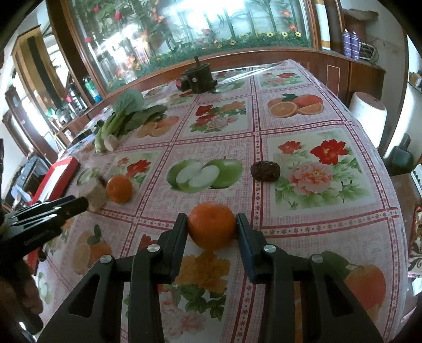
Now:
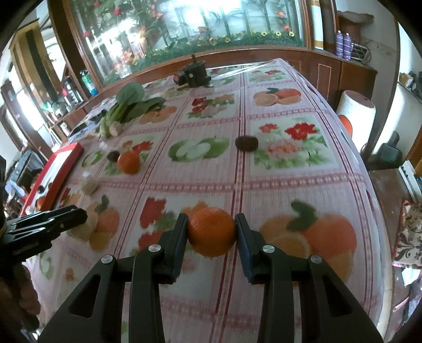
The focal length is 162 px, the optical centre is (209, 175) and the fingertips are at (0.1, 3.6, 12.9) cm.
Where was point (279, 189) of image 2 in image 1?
[307, 236]
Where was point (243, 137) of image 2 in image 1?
[261, 163]
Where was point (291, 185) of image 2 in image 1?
[321, 230]
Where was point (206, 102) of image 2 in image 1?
[213, 111]
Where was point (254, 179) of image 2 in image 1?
[276, 223]
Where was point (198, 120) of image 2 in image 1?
[204, 134]
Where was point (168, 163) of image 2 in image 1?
[167, 192]
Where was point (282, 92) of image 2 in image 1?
[300, 99]
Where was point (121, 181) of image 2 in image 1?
[114, 210]
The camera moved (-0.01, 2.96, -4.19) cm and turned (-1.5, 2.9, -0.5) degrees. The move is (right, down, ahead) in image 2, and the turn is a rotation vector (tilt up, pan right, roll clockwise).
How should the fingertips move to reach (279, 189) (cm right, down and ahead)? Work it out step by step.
Same point in image 1: (307, 236)
Lens distortion: too large to triangulate
Estimated depth ~ 14.3 cm
Right of the camera ~ 6.6 cm
Down from the camera ~ 1.3 cm
Offset = (right, down, depth) - fingertips = (6.6, 1.3, 14.3) - (0.1, 3.6, 12.9) = (6.5, -2.3, 1.4) cm
If I closed now, would that point be between the fingertips? no
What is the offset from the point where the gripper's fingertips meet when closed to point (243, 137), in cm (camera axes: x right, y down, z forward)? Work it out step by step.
Same point in image 1: (261, 163)
Lens distortion: small
Without the rotation = (261, 163) rotated by (1.5, -2.9, 0.5) degrees = (252, 159)
Shift in y = 159 - 137 = 22 px
Pixels from centre = 159 - 175 = -16 px
Depth = (focal length * move down - pixels from centre * move ahead) / shift = (162 * 2.96 - (-16) * (-4.19)) / 22 = (479.52 - 67.04) / 22 = 412.48 / 22 = 18.7 cm
Right of the camera ~ 4.1 cm
Down from the camera ~ -4.6 cm
Offset = (right, down, depth) - fingertips = (4.1, -4.6, 18.7) - (0.1, 3.6, 12.9) = (4.0, -8.2, 5.8) cm
If I closed now, would that point be between the fingertips? no
